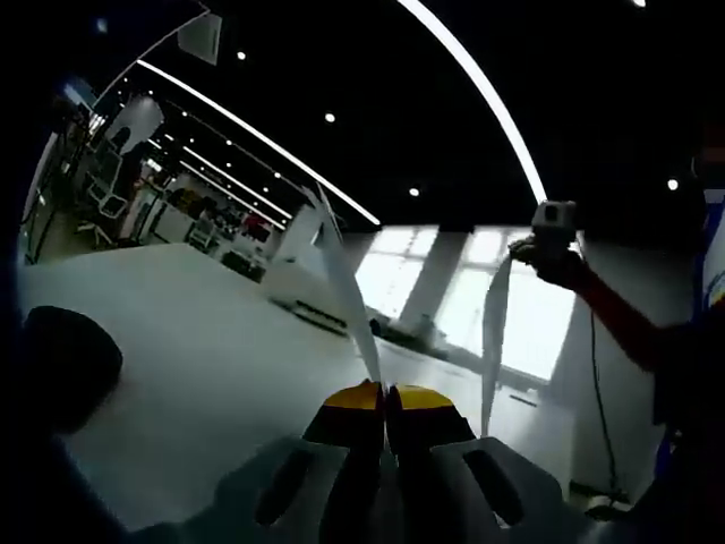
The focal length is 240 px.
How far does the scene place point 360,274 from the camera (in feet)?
16.61

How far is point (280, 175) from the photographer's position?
4891mm

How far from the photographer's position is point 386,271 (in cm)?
450.2

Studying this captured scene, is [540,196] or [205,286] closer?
[205,286]

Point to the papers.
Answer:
(495, 340)

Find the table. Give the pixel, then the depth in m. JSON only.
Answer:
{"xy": [193, 329], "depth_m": 0.216}

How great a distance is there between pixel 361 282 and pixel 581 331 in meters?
4.01

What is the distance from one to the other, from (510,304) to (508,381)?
0.90 m

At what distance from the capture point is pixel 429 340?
8.380 feet

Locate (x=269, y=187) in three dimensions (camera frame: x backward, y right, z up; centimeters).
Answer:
(-549.4, -299.0, 222.6)

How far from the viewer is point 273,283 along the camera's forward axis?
2.573 feet

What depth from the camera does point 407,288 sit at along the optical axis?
153.48 inches

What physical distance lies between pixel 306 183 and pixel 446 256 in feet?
11.81

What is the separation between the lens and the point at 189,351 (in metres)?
0.17

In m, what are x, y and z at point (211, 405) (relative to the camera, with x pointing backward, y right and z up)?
(-0.124, -0.129, -0.100)

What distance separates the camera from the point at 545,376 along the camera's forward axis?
180.9 cm

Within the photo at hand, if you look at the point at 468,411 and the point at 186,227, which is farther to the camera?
the point at 186,227

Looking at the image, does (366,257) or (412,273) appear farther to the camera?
(366,257)

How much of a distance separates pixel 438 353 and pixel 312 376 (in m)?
2.56
